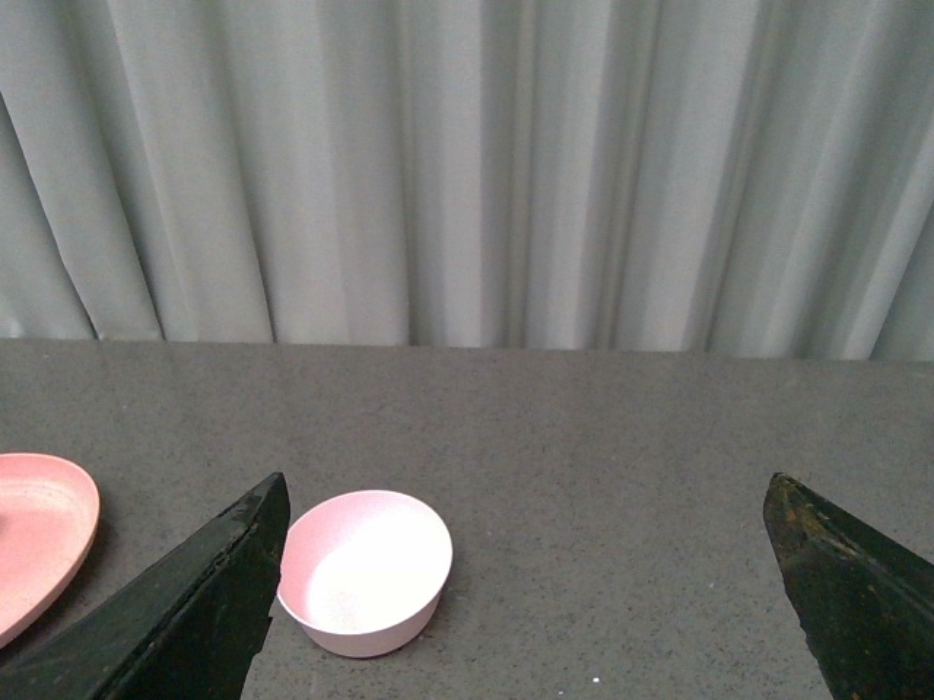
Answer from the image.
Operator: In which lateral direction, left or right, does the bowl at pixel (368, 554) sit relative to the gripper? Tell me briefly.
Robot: My answer: left.
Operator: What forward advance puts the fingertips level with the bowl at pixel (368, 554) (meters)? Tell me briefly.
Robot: 0.234 metres forward.
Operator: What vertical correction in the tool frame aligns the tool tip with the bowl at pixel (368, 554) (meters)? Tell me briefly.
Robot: 0.286 metres down in the tool frame.
